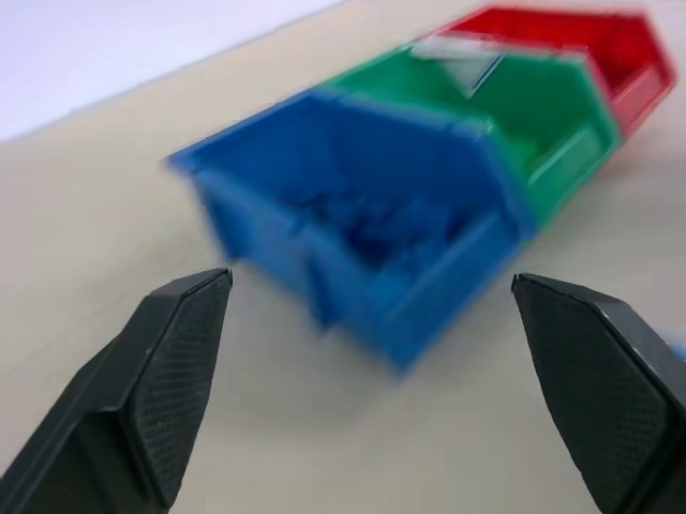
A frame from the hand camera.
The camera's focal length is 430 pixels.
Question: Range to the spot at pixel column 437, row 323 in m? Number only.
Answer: 0.188

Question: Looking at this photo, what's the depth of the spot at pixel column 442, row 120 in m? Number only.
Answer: 0.227

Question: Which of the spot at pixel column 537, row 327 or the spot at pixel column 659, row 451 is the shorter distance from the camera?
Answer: spot at pixel column 659, row 451

